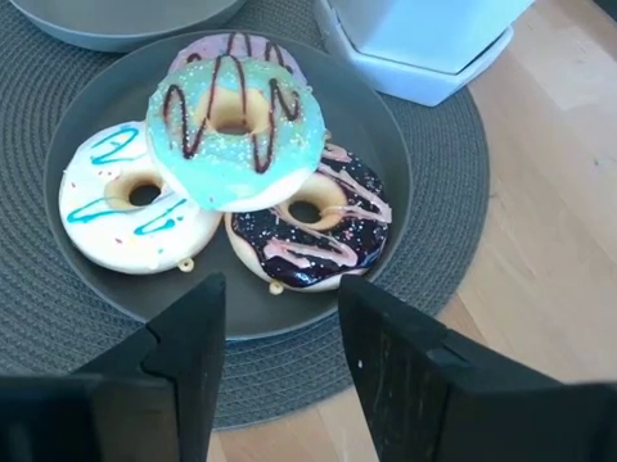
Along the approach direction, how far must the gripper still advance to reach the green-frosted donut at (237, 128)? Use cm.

Roughly 10.5 cm.

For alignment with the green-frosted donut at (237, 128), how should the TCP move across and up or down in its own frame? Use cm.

Move 1.6 cm to the left and 3.2 cm up.

